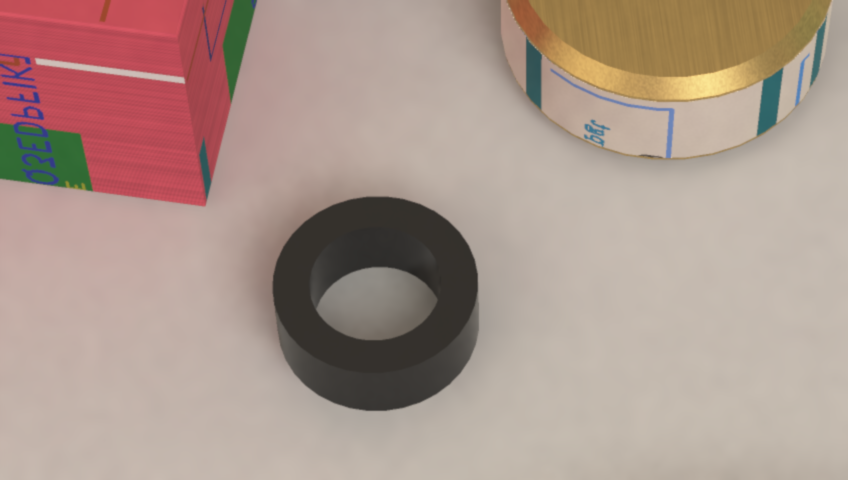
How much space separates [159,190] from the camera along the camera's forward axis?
0.773 m

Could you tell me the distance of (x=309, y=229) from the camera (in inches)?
29.53

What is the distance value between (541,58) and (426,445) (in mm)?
102

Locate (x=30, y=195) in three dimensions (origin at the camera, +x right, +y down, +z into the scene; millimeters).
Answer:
(-100, -11, 780)

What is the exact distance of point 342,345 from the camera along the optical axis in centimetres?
73.3

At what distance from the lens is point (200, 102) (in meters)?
0.751

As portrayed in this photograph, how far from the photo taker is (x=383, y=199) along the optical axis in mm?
754

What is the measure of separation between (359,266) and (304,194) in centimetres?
2.7

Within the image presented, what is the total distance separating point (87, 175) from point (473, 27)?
0.361ft

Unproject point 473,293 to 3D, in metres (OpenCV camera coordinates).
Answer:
(0.012, 0.013, 0.739)

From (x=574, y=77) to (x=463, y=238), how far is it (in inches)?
1.96

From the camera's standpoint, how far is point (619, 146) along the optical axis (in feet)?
2.540

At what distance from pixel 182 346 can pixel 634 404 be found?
11.2cm

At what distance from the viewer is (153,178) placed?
0.769 meters

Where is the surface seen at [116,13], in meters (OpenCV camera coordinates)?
(-0.072, -0.053, 0.717)

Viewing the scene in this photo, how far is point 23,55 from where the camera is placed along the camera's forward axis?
0.731 meters

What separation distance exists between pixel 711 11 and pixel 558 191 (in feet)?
0.197

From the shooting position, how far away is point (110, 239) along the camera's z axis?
77.3cm
